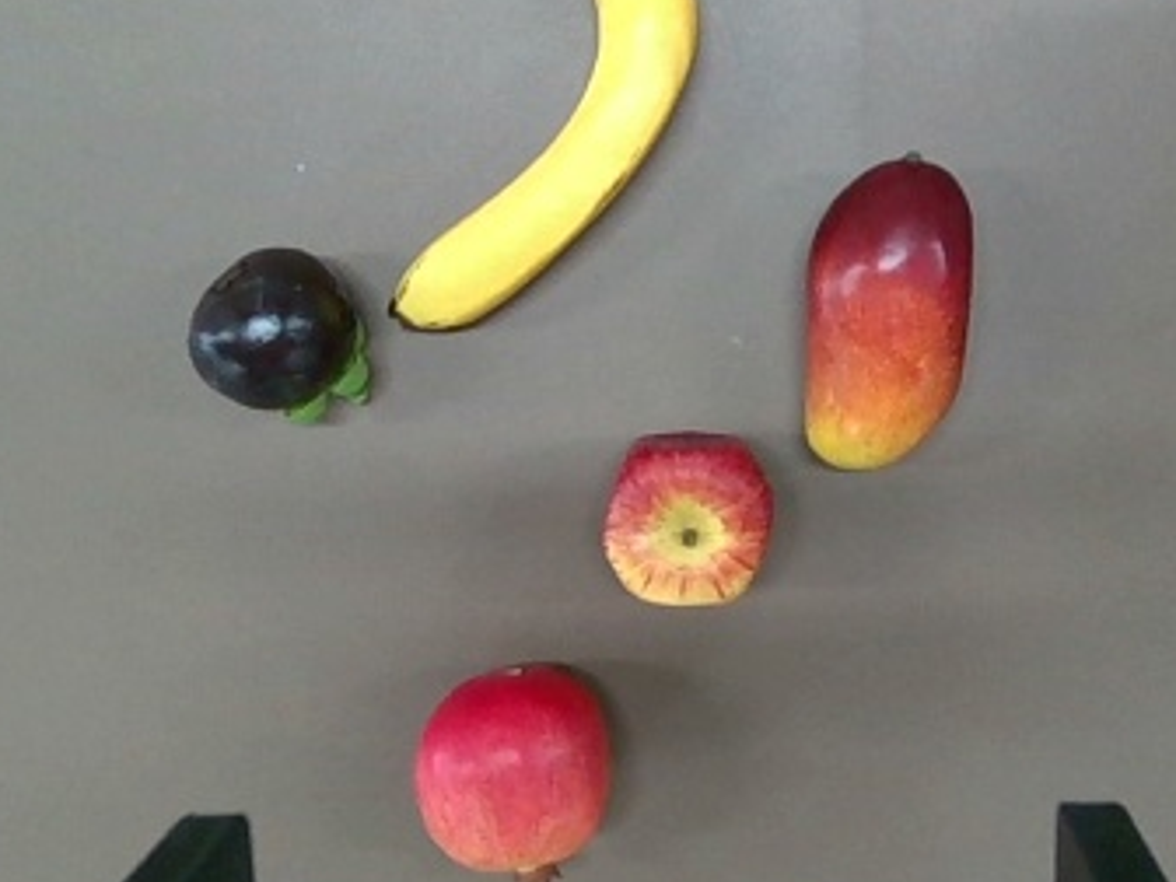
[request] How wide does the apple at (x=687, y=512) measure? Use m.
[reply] 0.062 m
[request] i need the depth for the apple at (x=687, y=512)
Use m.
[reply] 0.503 m
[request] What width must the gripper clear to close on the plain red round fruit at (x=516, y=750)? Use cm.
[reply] 7.6 cm
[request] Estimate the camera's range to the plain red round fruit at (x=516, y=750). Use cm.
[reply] 51.2 cm
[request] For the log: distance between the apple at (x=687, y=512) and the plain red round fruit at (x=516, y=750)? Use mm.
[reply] 113 mm
